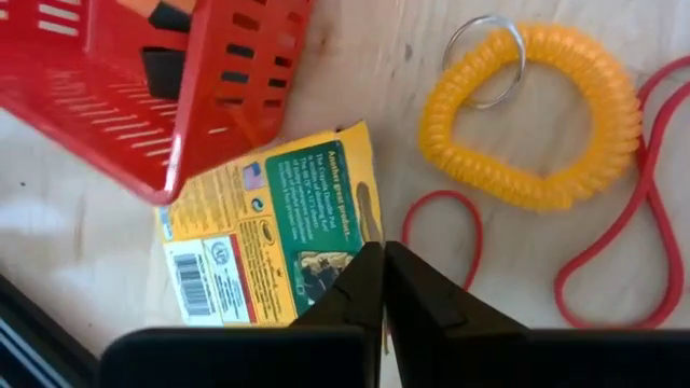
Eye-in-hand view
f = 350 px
**Question:** Now determine: the point at <82, 305> or the yellow-orange packet near <276, 232>, which is farther from the camera? Return JSON.
**Answer:** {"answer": "point at <82, 305>"}

**Question:** Now determine: the point at <628, 220> or the point at <168, 262>, which is farther from the camera? Return JSON.
**Answer:** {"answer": "point at <168, 262>"}

**Question:** Depth reading at the point at <518, 88>? (Unit: inches) A rough figure will do. Return JSON.
**Answer:** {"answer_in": 4}

**Question:** What's the distance between the yellow-orange packet near <276, 232> and the point at <673, 113>? (Unit: inches) A rough figure will do. Return JSON.
**Answer:** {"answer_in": 5}

